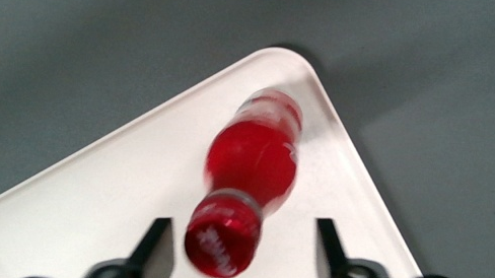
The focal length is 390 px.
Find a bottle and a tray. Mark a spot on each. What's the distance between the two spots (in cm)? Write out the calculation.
Bottle: at (251, 163), depth ≈ 18.0 cm
Tray: at (81, 213), depth ≈ 35.0 cm
Gap in the image plane ≈ 17.3 cm
Depth gap = 35.0 - 18.0 = 17.0 cm
Total distance = sqrt(gap in the image plane^2 + depth gap^2) = sqrt(17.3^2 + 17.0^2) = 24.3 cm
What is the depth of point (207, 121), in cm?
32.2
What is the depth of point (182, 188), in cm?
33.5
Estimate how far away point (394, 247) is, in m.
0.325
